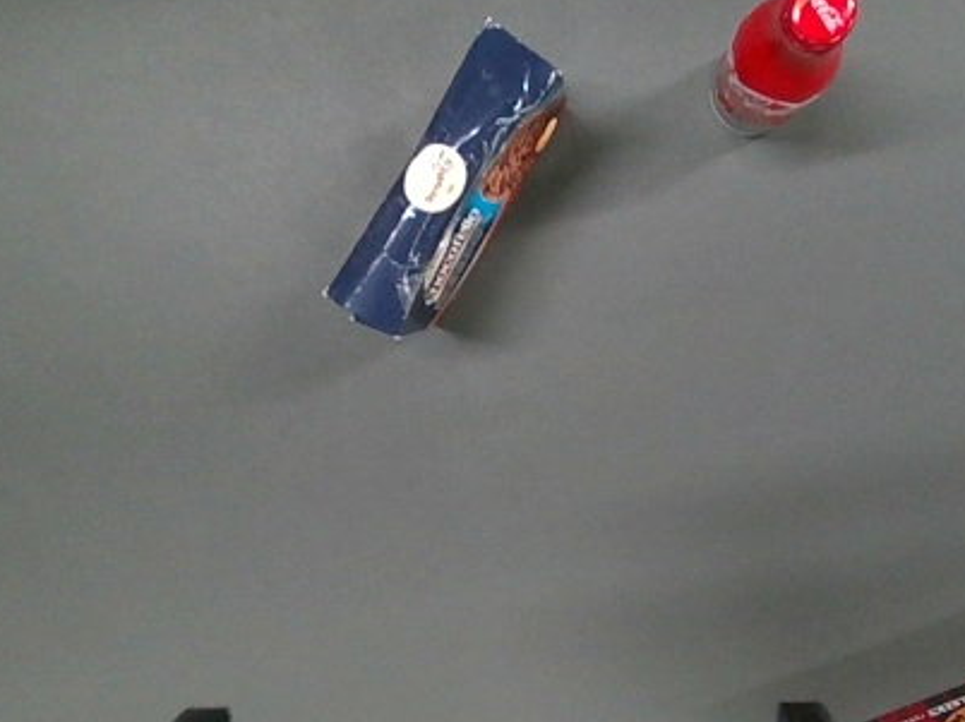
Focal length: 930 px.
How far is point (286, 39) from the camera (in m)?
0.54
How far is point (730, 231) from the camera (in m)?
0.55
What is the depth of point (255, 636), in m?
0.60
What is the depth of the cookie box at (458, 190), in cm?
48.3
